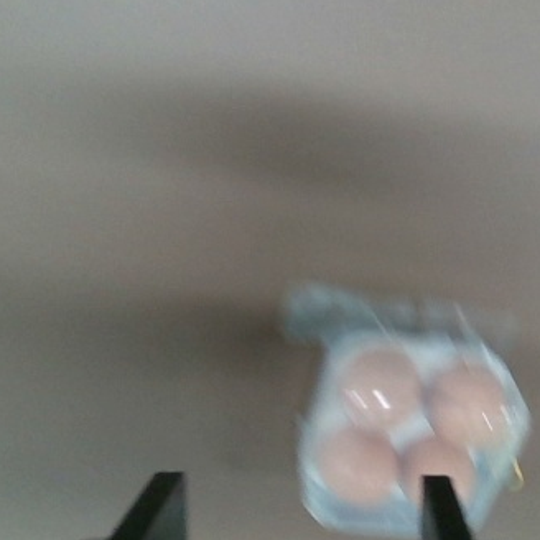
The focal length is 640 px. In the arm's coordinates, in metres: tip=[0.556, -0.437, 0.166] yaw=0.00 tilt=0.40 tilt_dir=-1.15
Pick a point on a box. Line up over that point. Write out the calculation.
Box: pixel (412, 432)
Going straight down, the gripper lands at: (261, 239)
Error right in the picture ≈ 0.070 m
Error up in the picture ≈ -0.099 m
Picture right, in the arm's axes = (cos(yaw), sin(yaw)) = (cos(0.00), sin(0.00)) = (1.000, 0.000)
Picture up, in the arm's axes = (-sin(yaw), cos(yaw)) = (0.000, 1.000)
Move = error right · picture right + error up · picture up = 0.070 · (1.000, 0.000) + (-0.099) · (0.000, 1.000) = (0.070, -0.099) m
Target = tip + move = (0.556, -0.437) + (0.070, -0.099) = (0.626, -0.536) m
Distance to move = √(0.070² + (-0.099)²) = 0.121 m
Lined up before the move (within 0.02 m)? 0.121 ≥ 0.02, so no
